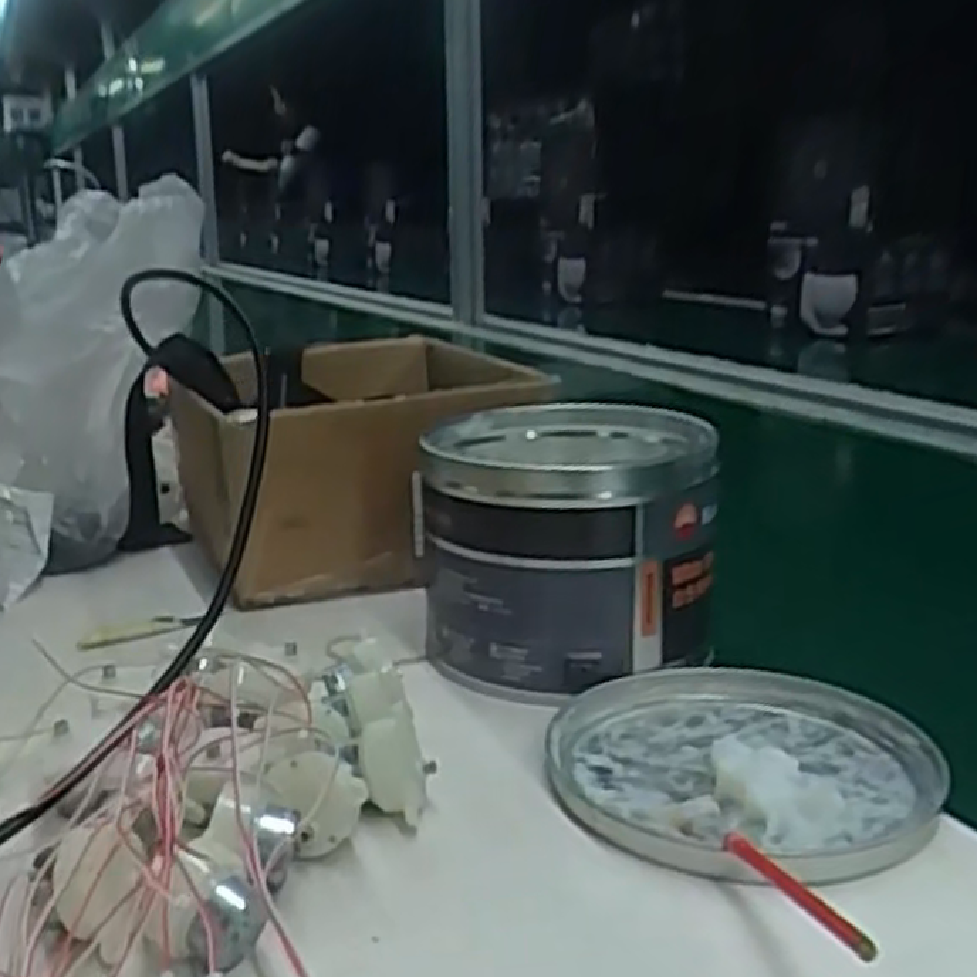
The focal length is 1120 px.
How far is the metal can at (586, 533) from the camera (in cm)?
50.9
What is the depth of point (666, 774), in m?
0.40
